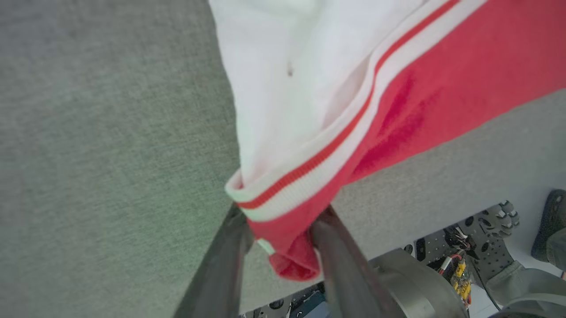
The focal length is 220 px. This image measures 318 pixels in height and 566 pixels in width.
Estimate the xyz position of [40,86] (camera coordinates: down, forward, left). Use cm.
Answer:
(-2.7, 8.2, 9.7)

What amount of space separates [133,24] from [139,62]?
15 millimetres

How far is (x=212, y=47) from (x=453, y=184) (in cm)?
17.4

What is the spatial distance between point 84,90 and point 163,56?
0.115 ft

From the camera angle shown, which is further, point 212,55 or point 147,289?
point 147,289

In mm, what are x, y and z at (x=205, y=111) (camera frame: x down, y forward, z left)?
(-19, 98, 34)

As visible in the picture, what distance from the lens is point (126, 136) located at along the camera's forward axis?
0.094m

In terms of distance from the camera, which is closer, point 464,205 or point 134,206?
point 134,206

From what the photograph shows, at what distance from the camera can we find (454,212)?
0.525ft

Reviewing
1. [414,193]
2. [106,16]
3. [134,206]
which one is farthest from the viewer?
[414,193]

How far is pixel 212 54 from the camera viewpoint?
0.093 meters

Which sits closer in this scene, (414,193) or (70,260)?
(70,260)

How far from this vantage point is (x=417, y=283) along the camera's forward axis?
1.103 feet

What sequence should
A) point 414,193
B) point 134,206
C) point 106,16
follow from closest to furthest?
1. point 106,16
2. point 134,206
3. point 414,193

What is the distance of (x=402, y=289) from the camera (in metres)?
0.334

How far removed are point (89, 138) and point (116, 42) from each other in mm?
42

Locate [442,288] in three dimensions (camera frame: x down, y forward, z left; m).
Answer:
(0.215, 0.331, -0.254)

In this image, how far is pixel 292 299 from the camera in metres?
0.358

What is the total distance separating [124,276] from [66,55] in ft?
0.366

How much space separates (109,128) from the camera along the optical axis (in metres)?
0.092

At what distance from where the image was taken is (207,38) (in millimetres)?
90

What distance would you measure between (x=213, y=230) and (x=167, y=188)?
0.110 feet

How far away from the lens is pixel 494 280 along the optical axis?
469 millimetres
